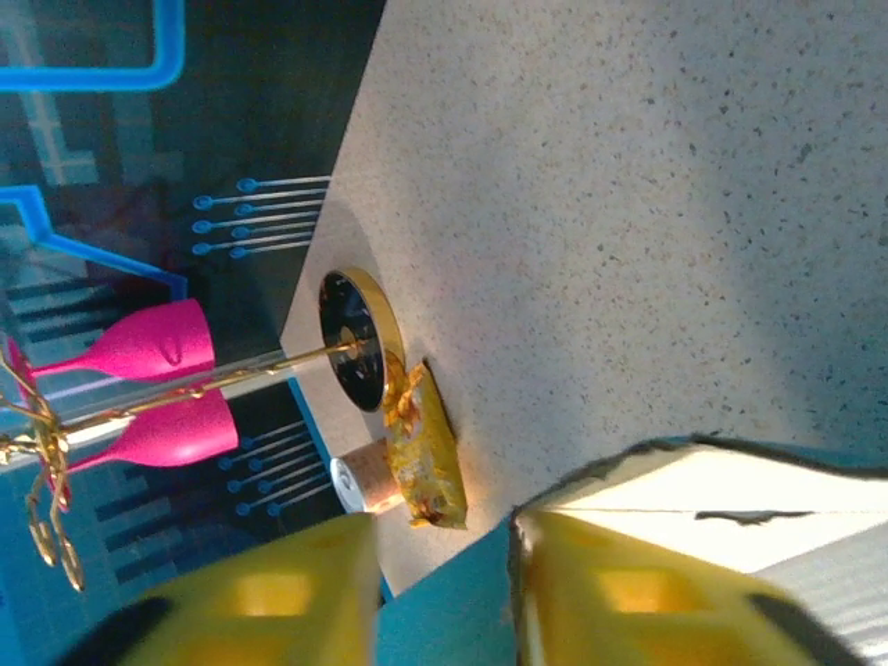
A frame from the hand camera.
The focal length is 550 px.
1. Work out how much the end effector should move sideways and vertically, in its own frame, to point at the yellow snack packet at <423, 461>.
23 mm to the left; 249 mm down
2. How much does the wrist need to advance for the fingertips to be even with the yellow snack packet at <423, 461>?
approximately 329 mm
